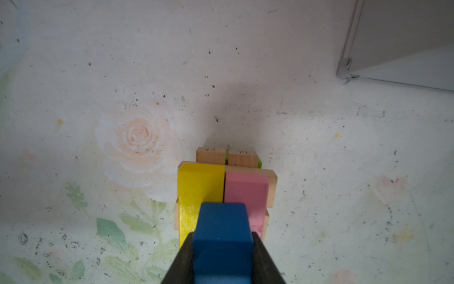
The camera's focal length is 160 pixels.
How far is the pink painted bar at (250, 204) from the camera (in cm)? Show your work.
Actual size ≈ 2.8 cm
Edge pixels: (224, 201), (266, 206)
Size in pixels = √((266 − 224)² + (206 − 201)²) = 42 px
Depth = focal length × actual size / size in pixels = 160 × 2.8 / 42 = 10.7 cm
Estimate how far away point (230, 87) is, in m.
0.159
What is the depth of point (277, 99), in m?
0.160
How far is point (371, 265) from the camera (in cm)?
20.1
